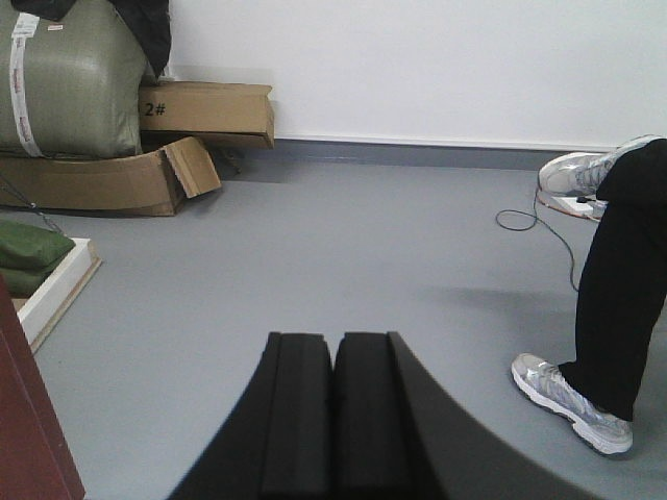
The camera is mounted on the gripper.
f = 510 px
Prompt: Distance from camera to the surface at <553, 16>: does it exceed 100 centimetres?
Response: Yes

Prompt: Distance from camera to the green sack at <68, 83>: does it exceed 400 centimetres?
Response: No

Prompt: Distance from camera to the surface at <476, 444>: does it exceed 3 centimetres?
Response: Yes

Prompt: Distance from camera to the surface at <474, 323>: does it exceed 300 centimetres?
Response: No

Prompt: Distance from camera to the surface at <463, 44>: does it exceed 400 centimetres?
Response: No

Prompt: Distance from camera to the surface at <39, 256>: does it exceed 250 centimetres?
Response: No

